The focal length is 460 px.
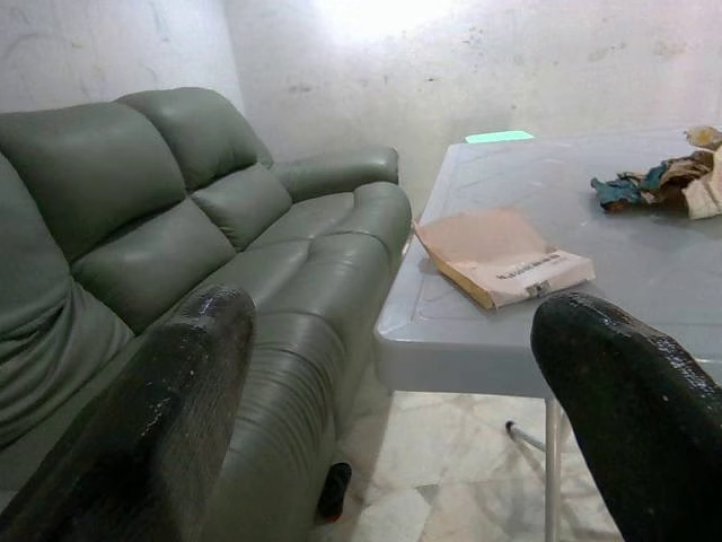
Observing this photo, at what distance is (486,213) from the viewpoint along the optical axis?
0.511 meters

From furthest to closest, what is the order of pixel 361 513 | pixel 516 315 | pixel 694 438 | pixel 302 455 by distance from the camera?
pixel 361 513 → pixel 302 455 → pixel 516 315 → pixel 694 438

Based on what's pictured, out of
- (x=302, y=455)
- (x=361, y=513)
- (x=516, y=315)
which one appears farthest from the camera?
(x=361, y=513)

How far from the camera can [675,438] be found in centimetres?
6.2

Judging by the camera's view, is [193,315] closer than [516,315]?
Yes

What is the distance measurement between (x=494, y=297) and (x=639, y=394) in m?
0.296

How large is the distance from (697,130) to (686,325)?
0.301 metres

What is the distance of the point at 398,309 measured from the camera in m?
0.372

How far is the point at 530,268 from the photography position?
15.91 inches

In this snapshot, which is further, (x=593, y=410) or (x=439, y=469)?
(x=439, y=469)

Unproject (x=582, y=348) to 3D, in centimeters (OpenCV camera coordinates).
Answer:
(4.0, 1.5, 8.4)

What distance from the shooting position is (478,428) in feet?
4.038

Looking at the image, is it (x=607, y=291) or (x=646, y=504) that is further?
(x=607, y=291)

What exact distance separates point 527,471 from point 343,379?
501 millimetres

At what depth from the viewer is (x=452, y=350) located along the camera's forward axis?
0.320 metres

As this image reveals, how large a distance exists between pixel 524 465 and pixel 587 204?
2.596 ft

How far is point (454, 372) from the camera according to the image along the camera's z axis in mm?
323

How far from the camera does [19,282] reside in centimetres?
88.6

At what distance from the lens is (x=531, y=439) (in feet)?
3.708

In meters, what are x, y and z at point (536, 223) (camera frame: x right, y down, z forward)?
(0.194, -0.050, 0.515)

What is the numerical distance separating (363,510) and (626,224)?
878 millimetres

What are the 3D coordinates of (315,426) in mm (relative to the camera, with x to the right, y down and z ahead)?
(-88, 292, 847)
